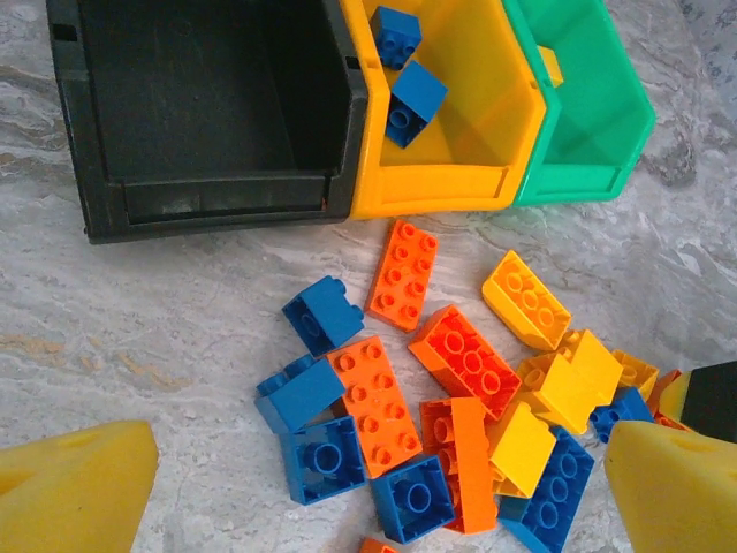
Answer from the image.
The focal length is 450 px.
Looking at the blue brick at x=412, y=501, you'd find the gripper off to the left in this shot.
Moving the black container at x=215, y=112 over to the blue lego at x=418, y=92 requires a horizontal shift in the frame to the right.
The blue brick at x=412, y=501 reaches the orange-red lego at x=395, y=302 after moving, by the camera's directions, 0.3 inches left, 3.9 inches up and 1.2 inches forward.
Toward the blue lego at x=418, y=92, the blue brick at x=412, y=501 must move in the image in this vertical direction: up.
